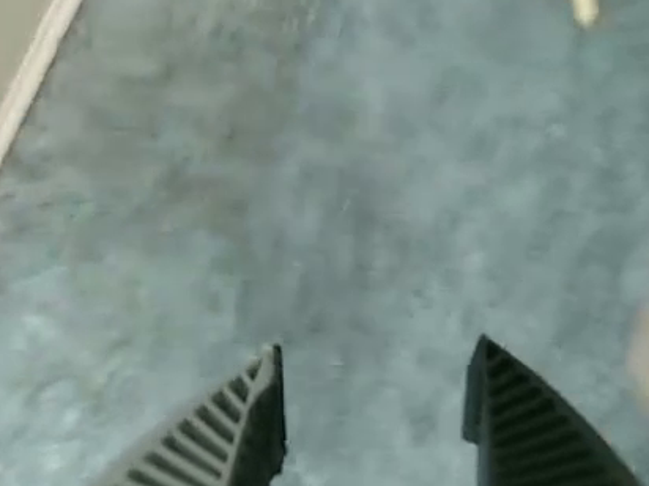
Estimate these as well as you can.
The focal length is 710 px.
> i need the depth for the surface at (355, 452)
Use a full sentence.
Measured from the camera, the surface at (355, 452) is 7 in away.
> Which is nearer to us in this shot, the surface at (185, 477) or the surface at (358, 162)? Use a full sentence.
In this photo, of the surface at (185, 477) and the surface at (358, 162), the one closer to the camera is the surface at (185, 477).
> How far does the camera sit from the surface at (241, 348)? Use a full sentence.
From the viewpoint of this photo, the surface at (241, 348) is 8 in away.
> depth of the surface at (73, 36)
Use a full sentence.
The distance from the camera to the surface at (73, 36) is 8 in.
